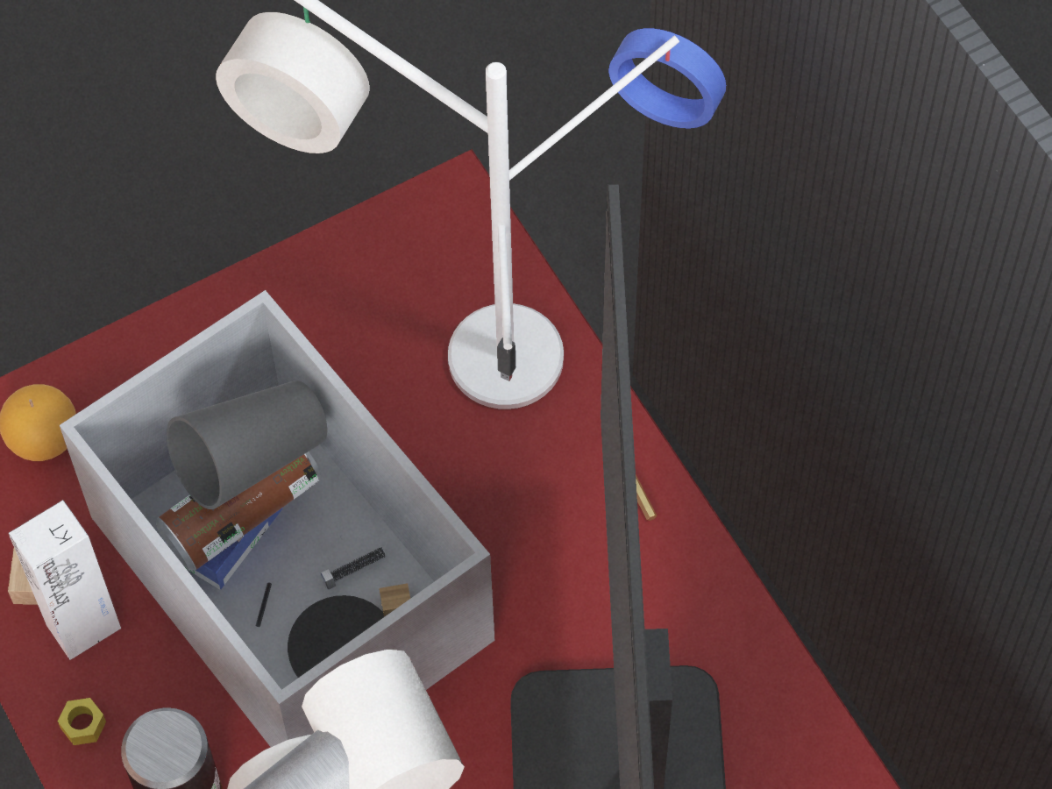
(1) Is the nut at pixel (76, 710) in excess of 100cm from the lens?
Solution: Yes.
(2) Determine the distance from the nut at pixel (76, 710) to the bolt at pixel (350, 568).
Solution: Around 25cm.
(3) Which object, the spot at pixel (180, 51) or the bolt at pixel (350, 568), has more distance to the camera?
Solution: The spot at pixel (180, 51).
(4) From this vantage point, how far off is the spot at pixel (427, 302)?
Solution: Around 243cm.
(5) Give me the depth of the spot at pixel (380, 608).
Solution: Around 229cm.
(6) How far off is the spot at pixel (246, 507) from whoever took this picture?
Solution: Around 224cm.
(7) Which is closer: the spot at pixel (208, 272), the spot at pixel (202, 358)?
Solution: The spot at pixel (202, 358).
